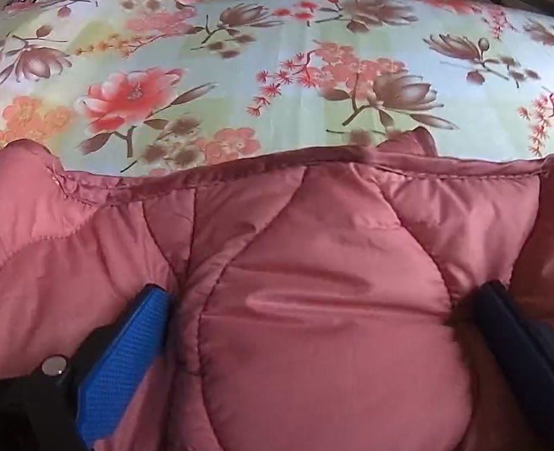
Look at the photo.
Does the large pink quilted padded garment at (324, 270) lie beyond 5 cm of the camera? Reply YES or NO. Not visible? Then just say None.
YES.
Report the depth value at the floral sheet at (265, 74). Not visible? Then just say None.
About 24.3 cm.
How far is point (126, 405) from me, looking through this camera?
About 8.7 cm.
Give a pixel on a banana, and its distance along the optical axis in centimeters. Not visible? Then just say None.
None
